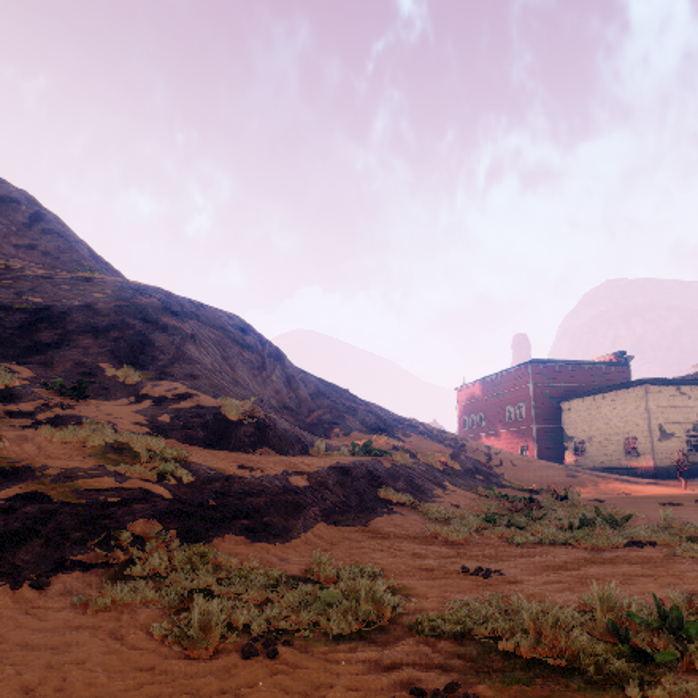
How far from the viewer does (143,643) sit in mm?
4144

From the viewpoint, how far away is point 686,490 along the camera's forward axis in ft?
70.0

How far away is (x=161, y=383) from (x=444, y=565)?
10.7m

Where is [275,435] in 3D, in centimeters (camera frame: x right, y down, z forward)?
(-198, 248, 1404)

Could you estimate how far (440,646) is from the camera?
391 cm

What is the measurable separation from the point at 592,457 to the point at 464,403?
20621mm

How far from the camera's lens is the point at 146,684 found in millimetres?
3452

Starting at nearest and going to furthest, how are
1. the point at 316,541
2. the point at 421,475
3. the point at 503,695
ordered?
the point at 503,695
the point at 316,541
the point at 421,475

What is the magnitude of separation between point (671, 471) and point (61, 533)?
1592 inches

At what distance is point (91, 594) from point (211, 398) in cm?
979

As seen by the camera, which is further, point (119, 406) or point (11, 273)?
point (11, 273)

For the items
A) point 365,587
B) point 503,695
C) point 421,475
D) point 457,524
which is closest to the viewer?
point 503,695

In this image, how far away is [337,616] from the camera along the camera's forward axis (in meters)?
4.62

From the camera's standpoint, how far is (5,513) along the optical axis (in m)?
6.21

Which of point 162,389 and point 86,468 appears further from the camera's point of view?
point 162,389

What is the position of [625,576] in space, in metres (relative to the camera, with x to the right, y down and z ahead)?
(3.56, 2.95, 6.00)

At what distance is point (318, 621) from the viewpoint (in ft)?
15.2

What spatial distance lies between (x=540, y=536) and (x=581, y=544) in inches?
34.5

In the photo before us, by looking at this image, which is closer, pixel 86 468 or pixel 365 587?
pixel 365 587

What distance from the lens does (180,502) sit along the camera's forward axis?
7.77 meters

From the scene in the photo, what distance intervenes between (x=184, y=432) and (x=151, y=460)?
3178 millimetres

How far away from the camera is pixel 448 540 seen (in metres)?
9.28

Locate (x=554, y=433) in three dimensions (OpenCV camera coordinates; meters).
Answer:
(19.68, 8.33, 46.33)
